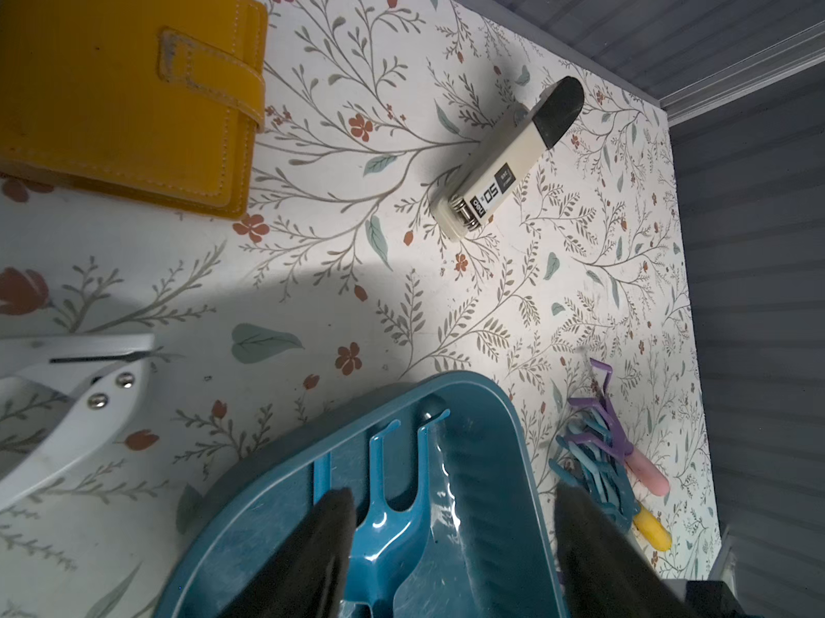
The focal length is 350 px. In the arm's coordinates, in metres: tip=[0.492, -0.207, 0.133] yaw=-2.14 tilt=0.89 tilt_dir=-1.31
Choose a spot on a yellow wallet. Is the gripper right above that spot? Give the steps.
Yellow wallet: at (121, 95)
Spot straight below the gripper: (311, 438)
Offset right in the picture ~ -0.083 m
Offset up in the picture ~ 0.127 m
Picture right, in the arm's axes = (cos(yaw), sin(yaw)) = (cos(-2.14), sin(-2.14)) = (-0.539, -0.842)
Picture up, in the arm's axes = (-sin(yaw), cos(yaw)) = (0.842, -0.539)
Move = offset right * picture right + offset up * picture up = -0.083 * (-0.539, -0.842) + 0.127 * (0.842, -0.539) = (0.152, 0.001) m
Target = tip + move = (0.492, -0.207) + (0.152, 0.001) = (0.644, -0.206) m
Length of the move = sqrt(0.152**2 + 0.001**2) = 0.152 m
Lined up (within 0.02 m)? 0.152 >= 0.02, so no
